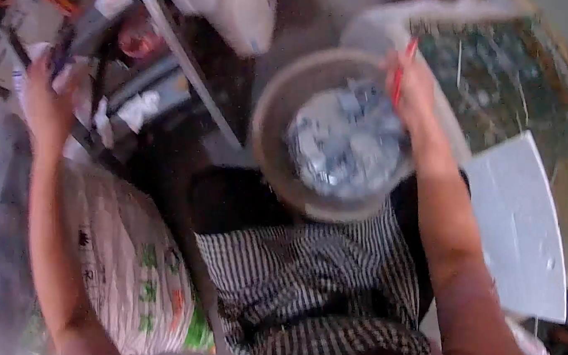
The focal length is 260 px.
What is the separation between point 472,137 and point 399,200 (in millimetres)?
379

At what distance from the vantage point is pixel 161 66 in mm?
756

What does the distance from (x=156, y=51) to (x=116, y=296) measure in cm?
80.0

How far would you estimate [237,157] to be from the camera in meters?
0.936

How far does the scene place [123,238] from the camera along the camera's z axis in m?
0.597

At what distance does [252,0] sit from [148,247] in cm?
90.1

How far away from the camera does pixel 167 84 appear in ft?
2.410

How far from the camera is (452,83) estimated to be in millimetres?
633

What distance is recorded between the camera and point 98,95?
766 mm

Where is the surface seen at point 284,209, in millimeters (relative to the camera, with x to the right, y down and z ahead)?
(0, 102, 811)

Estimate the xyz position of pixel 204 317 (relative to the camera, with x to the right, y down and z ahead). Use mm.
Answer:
(-322, 529, 849)

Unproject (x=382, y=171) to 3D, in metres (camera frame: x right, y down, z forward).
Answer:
(0.332, -0.021, 0.826)

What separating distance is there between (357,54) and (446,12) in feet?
1.275

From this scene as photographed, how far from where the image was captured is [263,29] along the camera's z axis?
2.905ft

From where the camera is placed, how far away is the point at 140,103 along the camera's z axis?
72.5 cm

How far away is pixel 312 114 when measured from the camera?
91.6 centimetres
